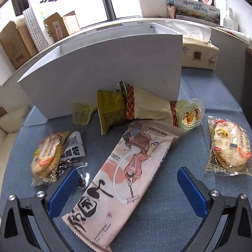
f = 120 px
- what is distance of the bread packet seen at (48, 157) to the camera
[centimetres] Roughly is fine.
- 14 centimetres.
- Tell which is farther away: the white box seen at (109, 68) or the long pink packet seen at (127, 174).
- The white box.
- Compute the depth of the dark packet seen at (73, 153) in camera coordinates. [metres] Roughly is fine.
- 0.15 metres.
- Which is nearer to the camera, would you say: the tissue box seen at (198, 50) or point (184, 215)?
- Point (184, 215).
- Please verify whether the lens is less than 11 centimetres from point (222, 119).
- No.
